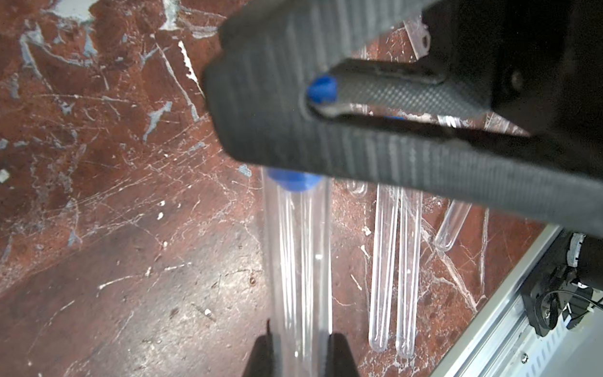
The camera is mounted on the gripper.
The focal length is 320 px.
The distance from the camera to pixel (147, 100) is 158 millimetres.
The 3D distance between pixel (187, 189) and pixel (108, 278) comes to 54 millimetres.
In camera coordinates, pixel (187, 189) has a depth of 173 millimetres.
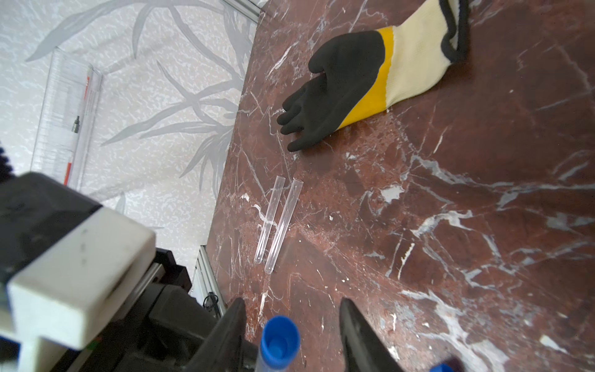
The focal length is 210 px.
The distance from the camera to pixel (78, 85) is 426 millimetres.
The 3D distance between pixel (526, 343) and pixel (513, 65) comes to 159 millimetres.
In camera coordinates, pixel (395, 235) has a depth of 185 millimetres.
